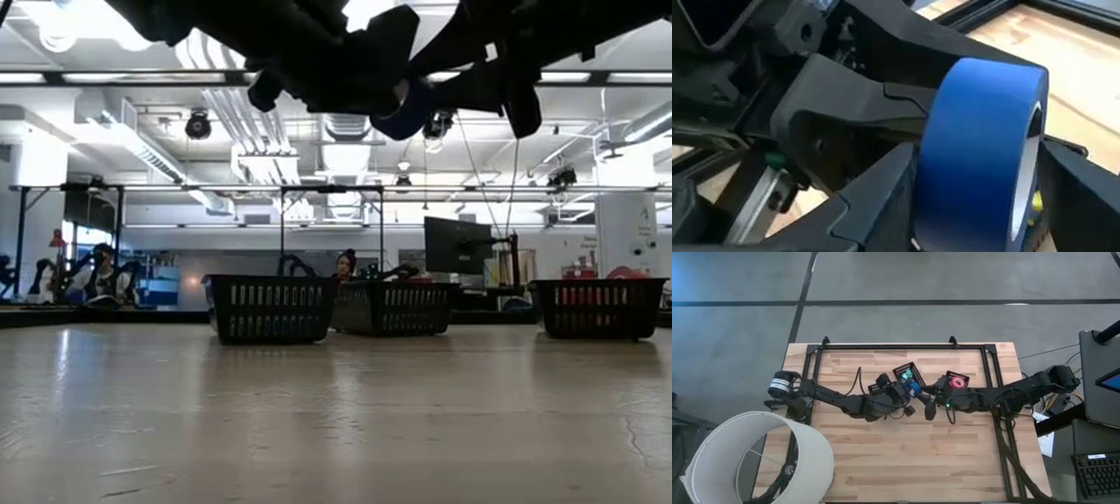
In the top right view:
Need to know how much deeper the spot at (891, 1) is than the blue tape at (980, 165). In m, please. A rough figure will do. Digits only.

0.05

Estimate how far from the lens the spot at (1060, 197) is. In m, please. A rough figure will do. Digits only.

0.09

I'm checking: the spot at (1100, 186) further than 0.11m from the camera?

nope

